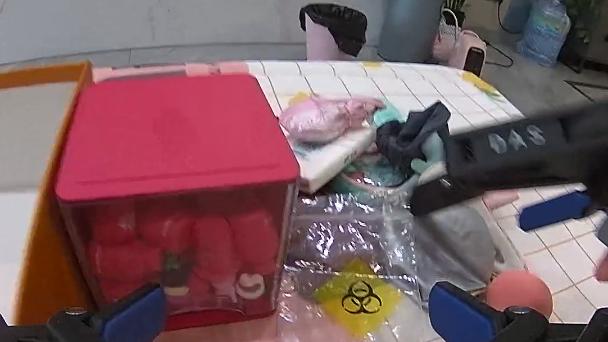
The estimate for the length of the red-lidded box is 166mm.
